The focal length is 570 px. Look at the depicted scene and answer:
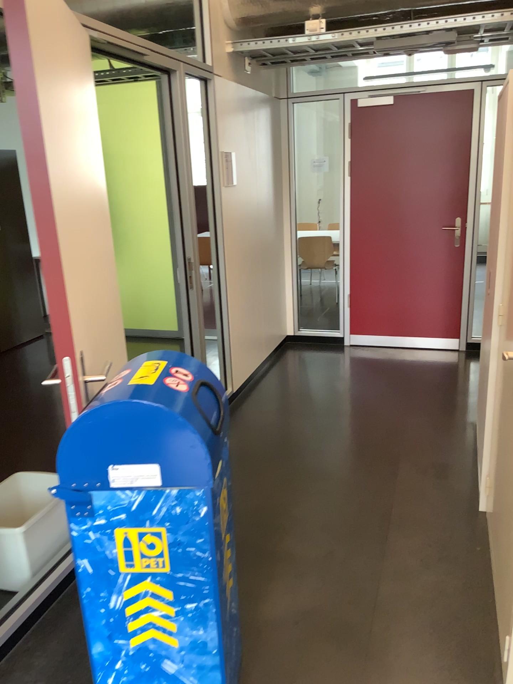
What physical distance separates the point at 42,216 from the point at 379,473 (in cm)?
224

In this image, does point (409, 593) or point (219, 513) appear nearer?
point (219, 513)

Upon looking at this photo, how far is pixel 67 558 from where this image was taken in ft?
7.60

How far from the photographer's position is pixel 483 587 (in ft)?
7.13

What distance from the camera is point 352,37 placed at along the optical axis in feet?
11.3

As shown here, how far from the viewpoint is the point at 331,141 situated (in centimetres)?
485

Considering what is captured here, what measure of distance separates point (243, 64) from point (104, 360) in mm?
2991

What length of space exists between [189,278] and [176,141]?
0.76 meters

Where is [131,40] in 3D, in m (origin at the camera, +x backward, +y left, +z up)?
(-2.40, 0.52, 1.24)

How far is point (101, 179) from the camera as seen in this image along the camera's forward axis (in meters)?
2.06

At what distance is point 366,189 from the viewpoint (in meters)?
4.82

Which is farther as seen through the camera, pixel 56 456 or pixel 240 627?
pixel 240 627

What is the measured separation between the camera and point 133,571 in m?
1.46

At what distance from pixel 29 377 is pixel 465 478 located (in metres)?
2.16

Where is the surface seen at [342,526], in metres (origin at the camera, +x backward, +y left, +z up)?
(-2.57, -0.39, -0.87)

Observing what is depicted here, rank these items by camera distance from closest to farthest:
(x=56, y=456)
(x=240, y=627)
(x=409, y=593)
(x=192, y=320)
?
(x=56, y=456) < (x=240, y=627) < (x=409, y=593) < (x=192, y=320)

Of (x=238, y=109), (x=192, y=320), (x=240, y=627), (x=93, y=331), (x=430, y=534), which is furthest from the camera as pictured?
(x=238, y=109)

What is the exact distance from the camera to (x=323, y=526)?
2584 millimetres

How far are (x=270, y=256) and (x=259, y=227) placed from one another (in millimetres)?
307

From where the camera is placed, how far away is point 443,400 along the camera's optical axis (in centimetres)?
389

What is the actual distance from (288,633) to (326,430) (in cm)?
164

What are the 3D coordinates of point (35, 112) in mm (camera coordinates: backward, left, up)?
(-1367, 530, 534)
